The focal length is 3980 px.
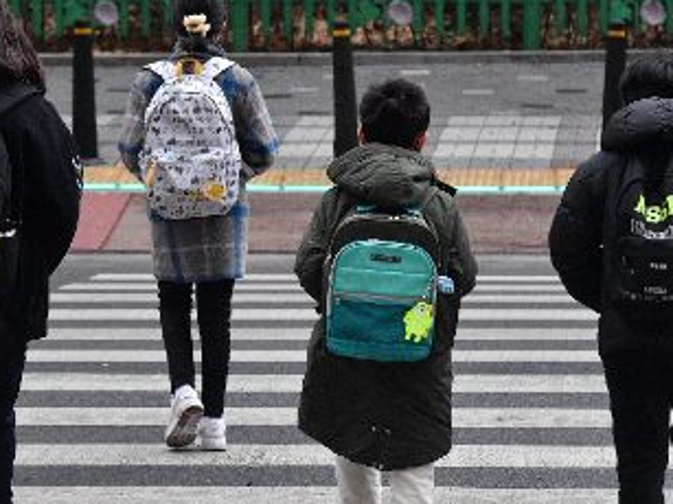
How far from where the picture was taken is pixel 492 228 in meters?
25.6

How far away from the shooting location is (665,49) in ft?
122

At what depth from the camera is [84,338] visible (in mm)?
19073

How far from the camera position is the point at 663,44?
37.6 meters

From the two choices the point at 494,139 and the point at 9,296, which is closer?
the point at 9,296

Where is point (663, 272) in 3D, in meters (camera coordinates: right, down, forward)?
(0.82, 0.05, 10.01)

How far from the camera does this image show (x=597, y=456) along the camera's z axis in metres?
14.2

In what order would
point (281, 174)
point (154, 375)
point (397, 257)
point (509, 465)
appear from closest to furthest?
point (397, 257) → point (509, 465) → point (154, 375) → point (281, 174)

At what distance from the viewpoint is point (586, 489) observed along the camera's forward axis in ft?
43.7

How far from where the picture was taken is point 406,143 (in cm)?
1070

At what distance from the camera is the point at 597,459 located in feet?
46.4

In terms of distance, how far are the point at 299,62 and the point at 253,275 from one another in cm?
1478

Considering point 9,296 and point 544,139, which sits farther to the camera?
point 544,139

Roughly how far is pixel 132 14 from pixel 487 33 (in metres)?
3.55

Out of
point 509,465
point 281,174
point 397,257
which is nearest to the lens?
point 397,257

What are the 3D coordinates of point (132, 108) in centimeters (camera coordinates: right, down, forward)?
(-74, -52, 1446)

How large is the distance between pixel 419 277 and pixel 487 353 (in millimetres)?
7939

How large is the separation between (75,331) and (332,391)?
9.08 meters

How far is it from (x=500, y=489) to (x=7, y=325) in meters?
3.16

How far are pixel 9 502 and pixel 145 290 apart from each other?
11018mm

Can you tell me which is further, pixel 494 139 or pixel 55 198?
pixel 494 139

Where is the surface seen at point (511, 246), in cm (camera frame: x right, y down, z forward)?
(109, -3, 2472)

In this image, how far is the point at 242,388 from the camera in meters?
16.7
